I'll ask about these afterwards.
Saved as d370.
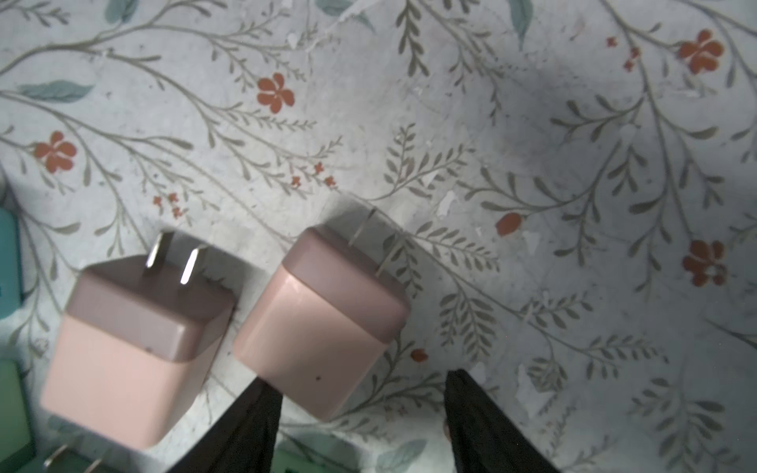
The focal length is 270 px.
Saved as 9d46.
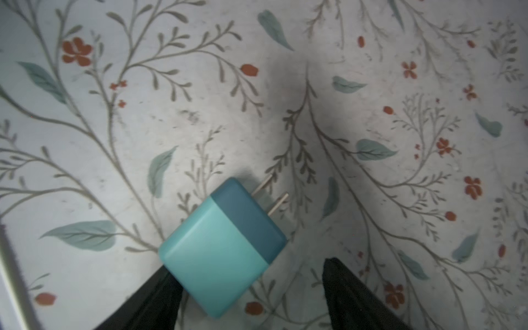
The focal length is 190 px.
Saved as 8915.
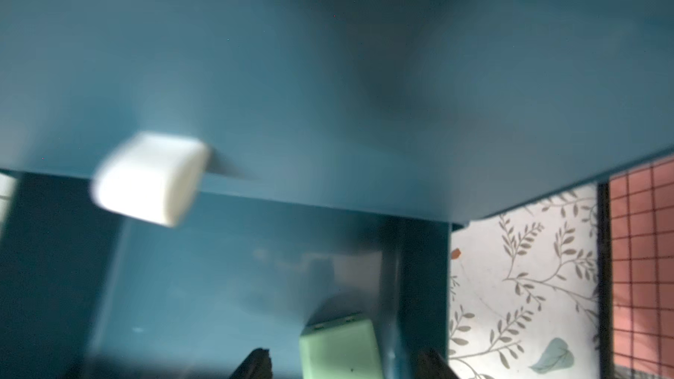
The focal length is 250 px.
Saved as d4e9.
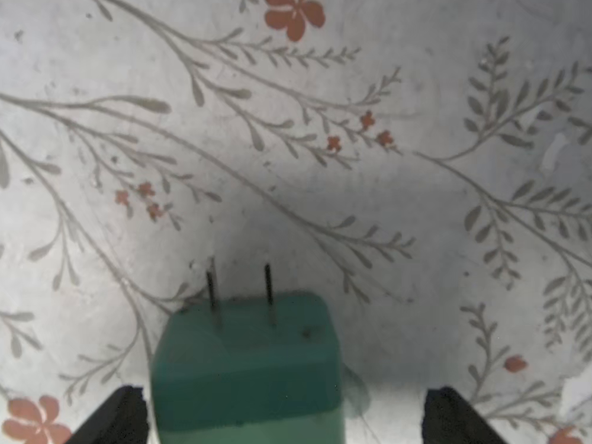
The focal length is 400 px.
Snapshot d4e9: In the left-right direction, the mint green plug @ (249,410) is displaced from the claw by 1.0 centimeters to the left.
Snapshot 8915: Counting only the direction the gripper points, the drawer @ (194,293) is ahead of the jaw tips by 5.3 centimeters.
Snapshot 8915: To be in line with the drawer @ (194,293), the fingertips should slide 9.4 centimeters to the left.
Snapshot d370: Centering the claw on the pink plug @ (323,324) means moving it 1.5 centimeters to the left and 2.9 centimeters up.
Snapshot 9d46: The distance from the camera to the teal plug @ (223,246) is 7.7 centimeters.
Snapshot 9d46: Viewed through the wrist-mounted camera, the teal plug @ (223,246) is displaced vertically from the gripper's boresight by 2.5 centimeters up.
